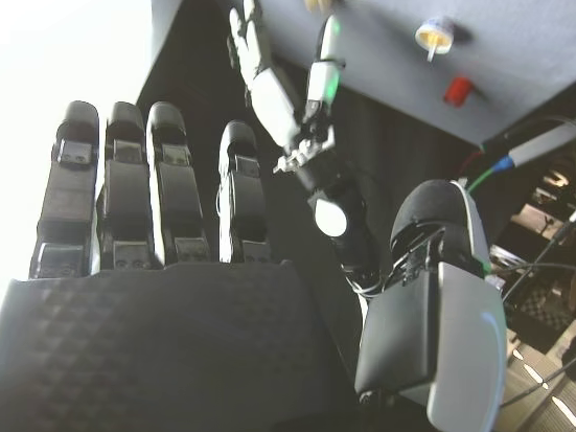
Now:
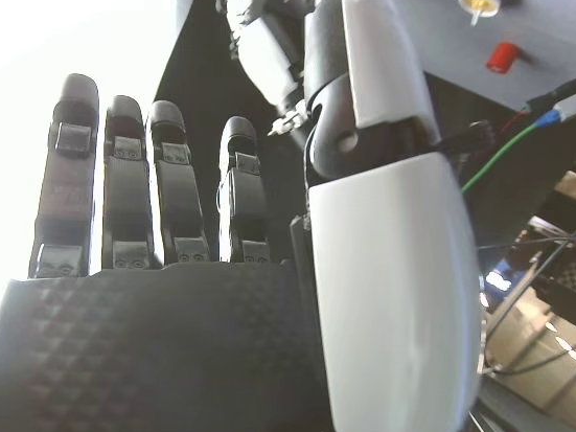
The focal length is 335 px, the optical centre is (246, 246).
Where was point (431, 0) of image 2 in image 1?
[390, 37]
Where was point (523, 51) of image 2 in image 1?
[475, 86]
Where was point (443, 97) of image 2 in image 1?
[406, 131]
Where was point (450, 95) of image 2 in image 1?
[412, 129]
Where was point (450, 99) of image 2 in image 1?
[412, 133]
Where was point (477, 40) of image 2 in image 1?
[433, 75]
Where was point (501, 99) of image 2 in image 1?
[458, 132]
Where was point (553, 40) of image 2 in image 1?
[501, 75]
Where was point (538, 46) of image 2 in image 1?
[489, 81]
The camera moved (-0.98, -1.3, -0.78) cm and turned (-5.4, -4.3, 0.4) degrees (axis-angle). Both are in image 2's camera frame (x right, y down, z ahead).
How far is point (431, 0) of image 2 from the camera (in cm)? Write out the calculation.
Match in image 1: (390, 37)
Lens distortion: too large to triangulate
Depth ≈ 41.5 cm
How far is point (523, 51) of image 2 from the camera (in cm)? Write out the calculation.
Match in image 1: (475, 86)
Lens distortion: too large to triangulate
Depth ≈ 41.6 cm
